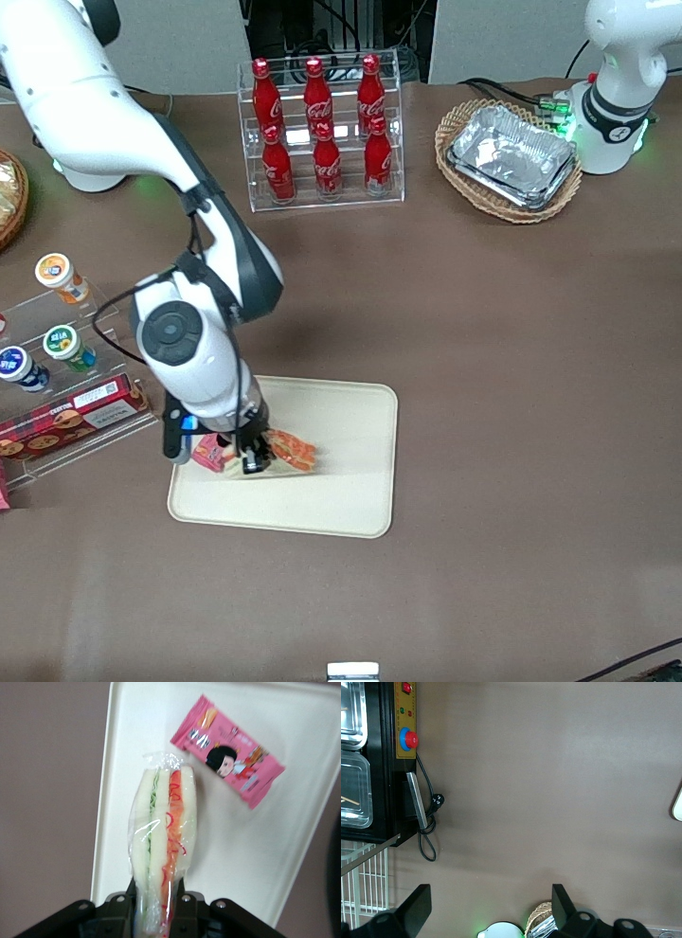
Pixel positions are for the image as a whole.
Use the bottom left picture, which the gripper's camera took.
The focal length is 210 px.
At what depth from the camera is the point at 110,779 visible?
0.270 meters

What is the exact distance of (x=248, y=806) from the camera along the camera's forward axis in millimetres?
250

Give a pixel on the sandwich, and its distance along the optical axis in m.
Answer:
[162, 842], 0.134 m

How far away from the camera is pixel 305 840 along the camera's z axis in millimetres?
250

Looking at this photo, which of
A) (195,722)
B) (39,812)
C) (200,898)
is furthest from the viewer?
(39,812)

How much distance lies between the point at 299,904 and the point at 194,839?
0.746ft

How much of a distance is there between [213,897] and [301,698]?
26.4 cm

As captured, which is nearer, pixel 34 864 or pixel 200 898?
pixel 200 898

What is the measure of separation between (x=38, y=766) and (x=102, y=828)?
4.89 inches

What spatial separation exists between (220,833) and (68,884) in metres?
0.253

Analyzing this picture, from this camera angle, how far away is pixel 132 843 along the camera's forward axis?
13.7 cm

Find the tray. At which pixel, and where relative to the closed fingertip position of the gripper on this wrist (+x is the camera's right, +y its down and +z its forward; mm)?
(133, 746), offset (-39, -132, 100)

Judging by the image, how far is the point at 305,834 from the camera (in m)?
0.249

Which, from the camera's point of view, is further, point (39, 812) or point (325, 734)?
point (39, 812)

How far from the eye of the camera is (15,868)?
1.103ft

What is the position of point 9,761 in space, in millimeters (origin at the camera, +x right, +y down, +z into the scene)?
(-233, -69, 289)

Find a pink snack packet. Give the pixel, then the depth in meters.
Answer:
(227, 760), 0.208 meters

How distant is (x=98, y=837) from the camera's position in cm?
29.0

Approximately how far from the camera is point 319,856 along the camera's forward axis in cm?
25.3

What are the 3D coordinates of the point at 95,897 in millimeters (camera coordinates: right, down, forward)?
(-122, 137, 321)
